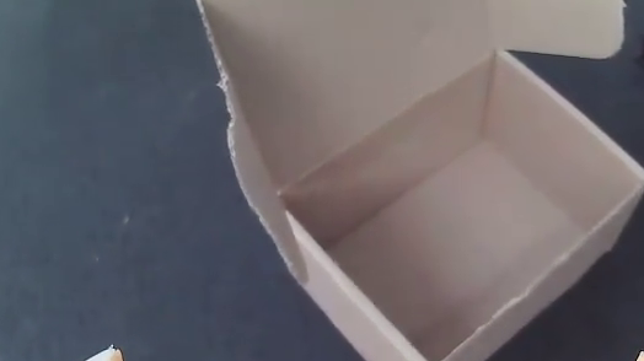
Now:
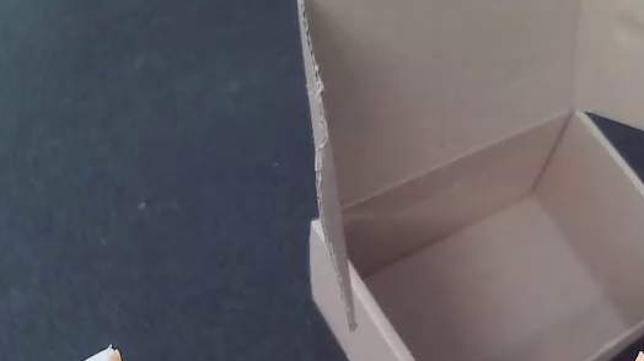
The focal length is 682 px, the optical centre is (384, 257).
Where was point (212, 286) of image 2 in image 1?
[198, 279]
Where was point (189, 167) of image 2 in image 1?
[162, 176]
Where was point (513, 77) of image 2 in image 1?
[424, 33]
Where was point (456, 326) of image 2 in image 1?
[427, 272]
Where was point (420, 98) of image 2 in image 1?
[338, 70]
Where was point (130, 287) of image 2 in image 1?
[126, 295]
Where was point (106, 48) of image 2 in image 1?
[70, 85]
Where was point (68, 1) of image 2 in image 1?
[28, 50]
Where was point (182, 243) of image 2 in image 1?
[166, 246]
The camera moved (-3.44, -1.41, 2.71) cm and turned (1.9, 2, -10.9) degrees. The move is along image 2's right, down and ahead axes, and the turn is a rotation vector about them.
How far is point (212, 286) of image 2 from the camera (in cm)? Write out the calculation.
Same point in image 1: (198, 279)
Lens distortion: too large to triangulate
Depth ≈ 40.1 cm
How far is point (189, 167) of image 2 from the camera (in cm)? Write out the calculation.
Same point in image 1: (162, 176)
Lens distortion: too large to triangulate
Depth ≈ 44.2 cm
